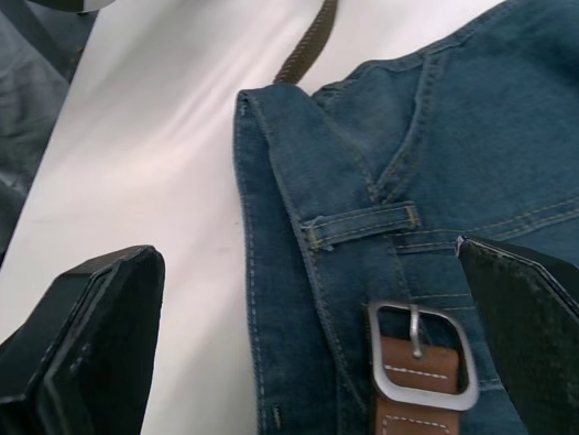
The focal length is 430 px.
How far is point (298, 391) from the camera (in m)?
0.16
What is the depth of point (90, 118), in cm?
32.2
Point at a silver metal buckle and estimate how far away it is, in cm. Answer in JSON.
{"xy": [422, 399], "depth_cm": 14.5}
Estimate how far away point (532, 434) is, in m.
0.07
